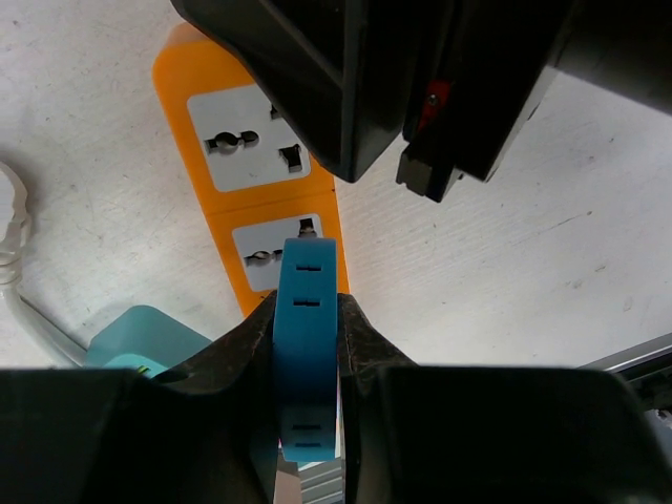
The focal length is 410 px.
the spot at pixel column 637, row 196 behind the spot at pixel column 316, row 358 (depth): 0.127 m
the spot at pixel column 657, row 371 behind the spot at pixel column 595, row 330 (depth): 0.044 m
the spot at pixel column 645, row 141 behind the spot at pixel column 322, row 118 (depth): 0.101 m
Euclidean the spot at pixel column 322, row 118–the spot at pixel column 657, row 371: 0.379 m
